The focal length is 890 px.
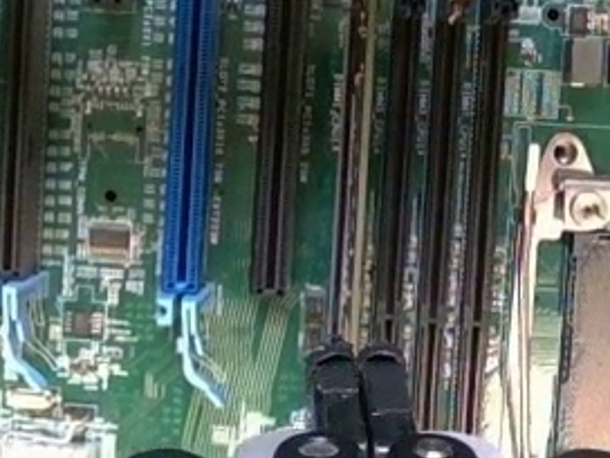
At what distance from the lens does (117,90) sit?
208 mm

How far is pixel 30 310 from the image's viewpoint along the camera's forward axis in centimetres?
21.4

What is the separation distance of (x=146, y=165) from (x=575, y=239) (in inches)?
4.02

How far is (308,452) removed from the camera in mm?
116

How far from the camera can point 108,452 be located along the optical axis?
22.0 centimetres

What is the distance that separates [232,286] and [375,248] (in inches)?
1.40

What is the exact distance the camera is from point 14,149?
0.662 feet

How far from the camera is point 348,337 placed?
8.35 inches

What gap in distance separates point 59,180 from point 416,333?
92mm

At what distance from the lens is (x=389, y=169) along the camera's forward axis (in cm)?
20.6

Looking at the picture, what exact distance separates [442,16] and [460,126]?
0.026m

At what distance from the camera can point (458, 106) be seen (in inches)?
7.99

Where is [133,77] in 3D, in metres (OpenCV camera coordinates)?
(-0.041, -0.036, 0.207)

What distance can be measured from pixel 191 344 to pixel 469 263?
6.7 centimetres

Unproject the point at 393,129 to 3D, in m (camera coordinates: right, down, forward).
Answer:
(0.020, -0.023, 0.204)

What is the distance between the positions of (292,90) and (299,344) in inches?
2.39

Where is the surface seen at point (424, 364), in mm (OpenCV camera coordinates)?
(28, 31, 213)

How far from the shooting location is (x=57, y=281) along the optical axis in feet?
0.704
